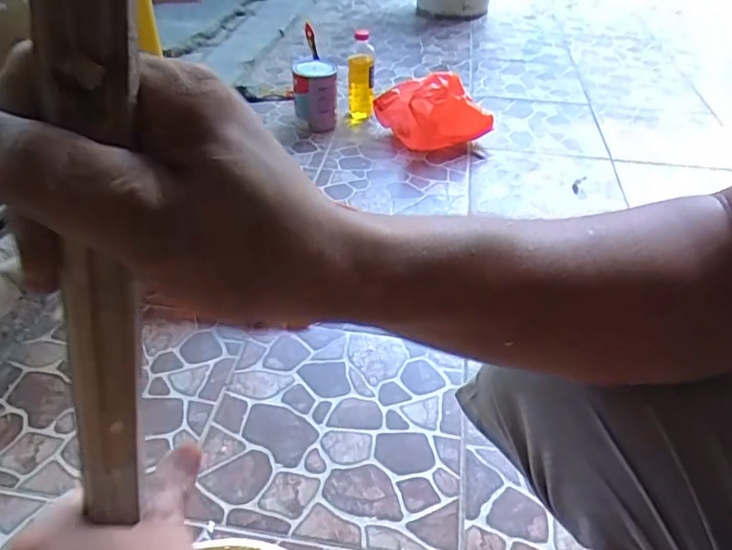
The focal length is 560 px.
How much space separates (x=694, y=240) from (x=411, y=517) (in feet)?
1.43

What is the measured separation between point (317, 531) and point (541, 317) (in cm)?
44.1

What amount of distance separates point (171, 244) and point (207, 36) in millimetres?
1692

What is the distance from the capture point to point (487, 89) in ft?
4.96

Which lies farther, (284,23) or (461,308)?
(284,23)

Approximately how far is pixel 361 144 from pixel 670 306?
100.6 centimetres

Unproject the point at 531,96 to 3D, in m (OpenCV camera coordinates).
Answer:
(0.436, -0.468, 1.477)

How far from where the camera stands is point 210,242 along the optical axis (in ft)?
0.50

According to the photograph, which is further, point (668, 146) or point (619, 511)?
point (668, 146)

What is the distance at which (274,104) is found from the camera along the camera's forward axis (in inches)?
53.16

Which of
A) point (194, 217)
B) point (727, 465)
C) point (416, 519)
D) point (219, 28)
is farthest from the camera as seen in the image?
point (219, 28)

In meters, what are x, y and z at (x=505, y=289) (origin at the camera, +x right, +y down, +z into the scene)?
(0.051, 0.005, 0.205)

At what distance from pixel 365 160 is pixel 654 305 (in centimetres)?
96.5

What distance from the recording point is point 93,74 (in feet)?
0.46

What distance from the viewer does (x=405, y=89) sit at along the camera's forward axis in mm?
1219

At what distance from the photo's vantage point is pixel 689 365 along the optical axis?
0.837 feet

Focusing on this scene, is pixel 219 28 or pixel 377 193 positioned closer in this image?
pixel 377 193

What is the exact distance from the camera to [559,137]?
4.198 feet

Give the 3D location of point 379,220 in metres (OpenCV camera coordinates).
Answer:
(0.005, -0.019, 0.193)

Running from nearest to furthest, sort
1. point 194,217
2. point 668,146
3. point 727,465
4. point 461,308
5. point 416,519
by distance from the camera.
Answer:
point 194,217 → point 461,308 → point 727,465 → point 416,519 → point 668,146

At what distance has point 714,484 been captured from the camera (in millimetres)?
272

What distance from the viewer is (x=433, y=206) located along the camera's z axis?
1.04 meters

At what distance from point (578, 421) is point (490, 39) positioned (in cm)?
183.5
